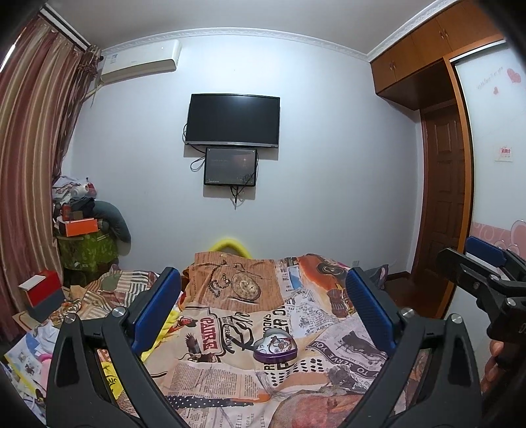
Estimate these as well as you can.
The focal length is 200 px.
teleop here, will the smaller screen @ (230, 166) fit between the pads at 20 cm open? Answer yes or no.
no

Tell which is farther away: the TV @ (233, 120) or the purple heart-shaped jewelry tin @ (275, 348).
the TV

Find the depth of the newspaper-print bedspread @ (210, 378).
about 29.3 cm

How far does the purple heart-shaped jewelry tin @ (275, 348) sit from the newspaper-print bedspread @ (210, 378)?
about 16.7 cm

